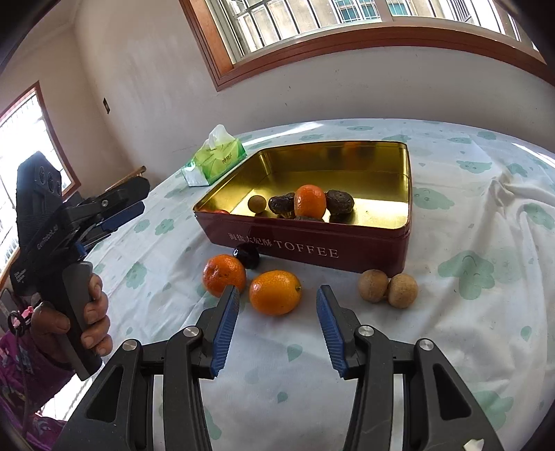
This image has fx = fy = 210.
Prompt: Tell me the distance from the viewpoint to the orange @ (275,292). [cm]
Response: 15.2 cm

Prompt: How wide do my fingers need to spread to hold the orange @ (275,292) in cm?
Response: 4.0 cm

